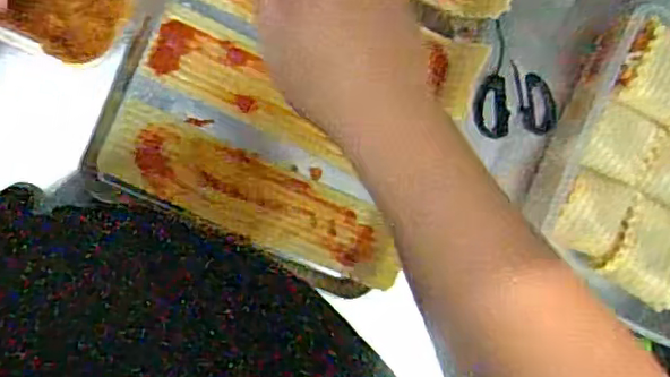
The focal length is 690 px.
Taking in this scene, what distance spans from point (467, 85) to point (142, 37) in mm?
308

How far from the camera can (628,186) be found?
0.691 meters

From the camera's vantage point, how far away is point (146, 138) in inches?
23.81

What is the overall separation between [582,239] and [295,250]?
0.260 meters

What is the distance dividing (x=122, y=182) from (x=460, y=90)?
12.86 inches

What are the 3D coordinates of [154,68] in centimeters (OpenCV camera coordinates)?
(-16.4, -10.8, 59.5)

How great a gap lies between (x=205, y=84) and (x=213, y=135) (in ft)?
0.157

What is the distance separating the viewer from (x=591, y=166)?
2.222 feet

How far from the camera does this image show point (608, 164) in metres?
0.681

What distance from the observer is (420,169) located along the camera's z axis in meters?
0.384

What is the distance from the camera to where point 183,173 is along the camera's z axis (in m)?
0.623

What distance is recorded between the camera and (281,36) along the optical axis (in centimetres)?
36.7

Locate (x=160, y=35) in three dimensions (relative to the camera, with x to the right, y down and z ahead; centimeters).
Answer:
(-15.8, -13.7, 58.9)

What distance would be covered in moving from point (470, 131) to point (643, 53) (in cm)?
15.9

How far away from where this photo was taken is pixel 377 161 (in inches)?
15.00

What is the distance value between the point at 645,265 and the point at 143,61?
49.4cm

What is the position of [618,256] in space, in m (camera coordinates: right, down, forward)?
(0.250, 0.058, 0.693)

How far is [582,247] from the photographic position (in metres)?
0.692
